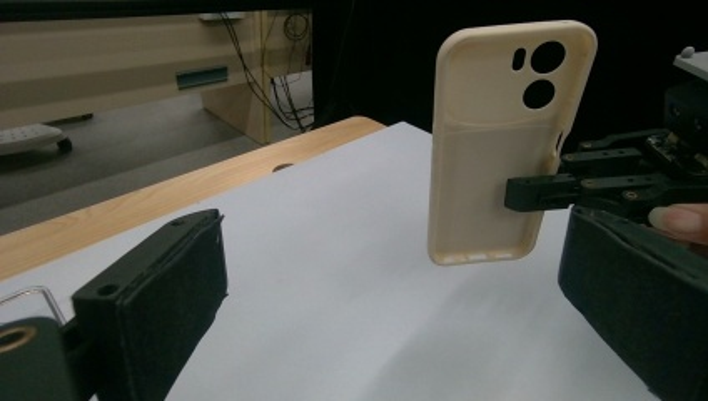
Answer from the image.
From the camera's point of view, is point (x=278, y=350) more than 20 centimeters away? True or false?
True.
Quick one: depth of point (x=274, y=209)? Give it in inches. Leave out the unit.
16.9
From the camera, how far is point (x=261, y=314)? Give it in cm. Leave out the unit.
31.2
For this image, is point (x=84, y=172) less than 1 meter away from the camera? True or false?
False.
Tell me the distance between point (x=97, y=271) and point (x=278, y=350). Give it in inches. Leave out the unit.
7.4
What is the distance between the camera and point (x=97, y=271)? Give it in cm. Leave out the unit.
33.1
